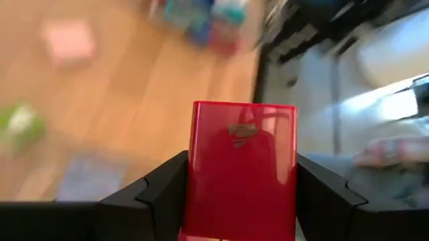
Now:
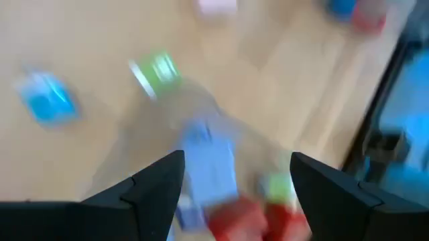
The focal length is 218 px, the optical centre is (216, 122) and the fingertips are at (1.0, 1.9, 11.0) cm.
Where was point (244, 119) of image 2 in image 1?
[132, 148]
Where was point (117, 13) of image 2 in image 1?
out of view
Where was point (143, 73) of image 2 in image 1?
out of view
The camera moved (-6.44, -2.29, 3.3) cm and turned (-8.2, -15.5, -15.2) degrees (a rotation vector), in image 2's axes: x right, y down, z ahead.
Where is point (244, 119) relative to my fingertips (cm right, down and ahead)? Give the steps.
Same point in image 1: (132, 148)
Lens distortion: small
Without the rotation = (132, 148) rotated by (8.2, 15.5, 15.2) degrees = (195, 102)
Parallax in x = 195 - 244 = -49 px
Pixels from centre = 195 - 216 = -21 px
Depth = (focal length · move right - pixels from centre · move ahead) / parallax = (218 · (-6.44) - (-21) · 3.3) / (-49) = (-1403.92 - (-69.3)) / (-49) = -1334.62 / (-49) = 27.2 cm
Right of the camera = (x - centre x) · depth / focal length = (244 - 216) · 27.2 / 218 = 3.5 cm
Down from the camera = (y - centre y) · depth / focal length = (119 - 122) · 27.2 / 218 = -0.4 cm
Offset = (right, down, depth) - fingertips = (3.5, -0.4, 27.2) - (1.0, 1.9, 11.0) = (2.5, -2.3, 16.2) cm
Would closing now pinch that exact spot? no
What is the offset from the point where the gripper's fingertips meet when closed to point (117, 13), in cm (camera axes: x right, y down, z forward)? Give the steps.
Same point in image 1: out of view, so can't triangulate
Estimated depth ≈ 22.1 cm
Right of the camera ≈ -10.2 cm
Down from the camera ≈ -11.2 cm
Offset = (right, down, depth) - fingertips = (-10.2, -11.2, 22.1) - (1.0, 1.9, 11.0) = (-11.2, -13.1, 11.1) cm
Would closing now pinch that exact spot? no
